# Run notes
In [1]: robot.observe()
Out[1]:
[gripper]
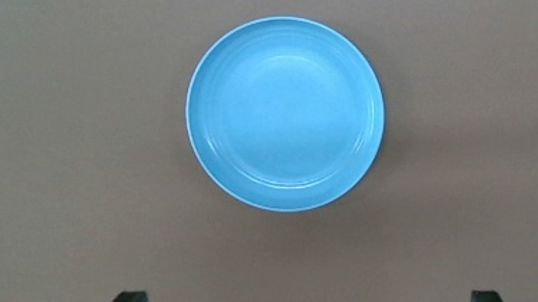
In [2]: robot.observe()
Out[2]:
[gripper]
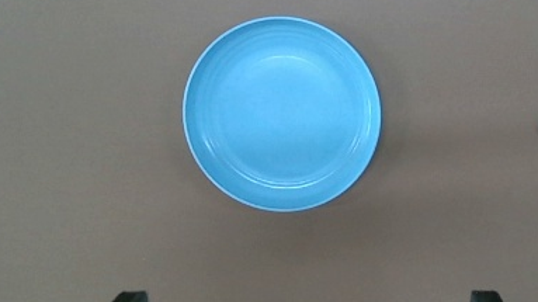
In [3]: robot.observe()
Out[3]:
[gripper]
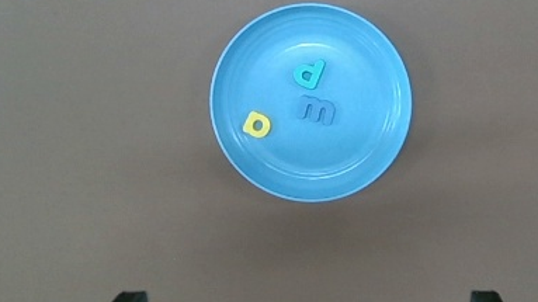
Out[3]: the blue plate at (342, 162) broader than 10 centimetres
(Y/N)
Y

